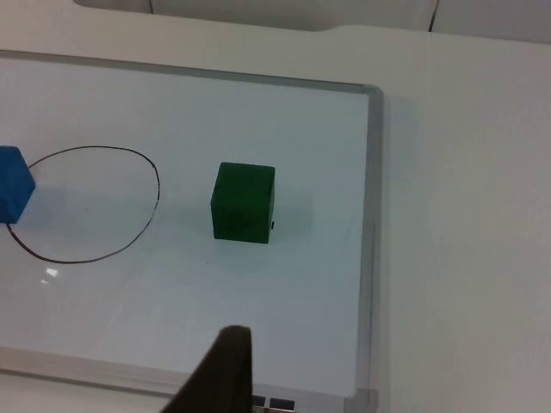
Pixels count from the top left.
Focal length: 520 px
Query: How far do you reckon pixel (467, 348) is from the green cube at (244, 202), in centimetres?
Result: 20.8 cm
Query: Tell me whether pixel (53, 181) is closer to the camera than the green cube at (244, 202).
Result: Nope
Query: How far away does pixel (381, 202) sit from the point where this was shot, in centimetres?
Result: 50.5 cm
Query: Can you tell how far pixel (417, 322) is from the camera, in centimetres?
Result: 42.3 cm
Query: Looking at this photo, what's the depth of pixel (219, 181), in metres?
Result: 0.445 m
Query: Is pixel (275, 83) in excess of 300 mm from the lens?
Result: Yep
